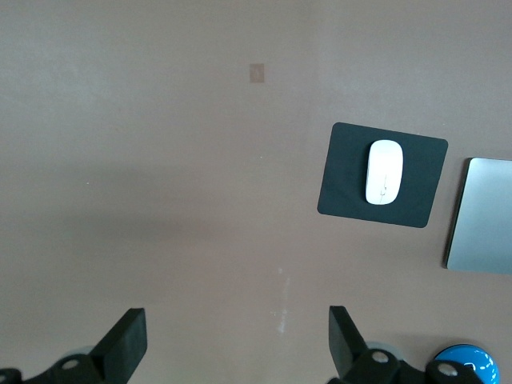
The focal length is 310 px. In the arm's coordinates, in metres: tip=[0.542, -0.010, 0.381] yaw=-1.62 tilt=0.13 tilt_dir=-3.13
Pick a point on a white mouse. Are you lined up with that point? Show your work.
White mouse: at (386, 155)
Spot straight below the gripper: (250, 182)
Gap right in the picture ≈ 0.231 m
Gap up in the picture ≈ 0.043 m
Picture right, in the arm's axes = (cos(yaw), sin(yaw)) = (cos(-1.62), sin(-1.62)) = (-0.049, -0.999)
Picture up, in the arm's axes = (-sin(yaw), cos(yaw)) = (0.999, -0.049)
Move = gap right * picture right + gap up * picture up = 0.231 * (-0.049, -0.999) + 0.043 * (0.999, -0.049) = (0.032, -0.233) m
Goal = tip + move = (0.542, -0.010) + (0.032, -0.233) = (0.574, -0.243) m
Distance to move = sqrt(0.032^2 + (-0.233)^2) = 0.235 m
Lined up (within 0.02 m)? 0.235 >= 0.02, so no
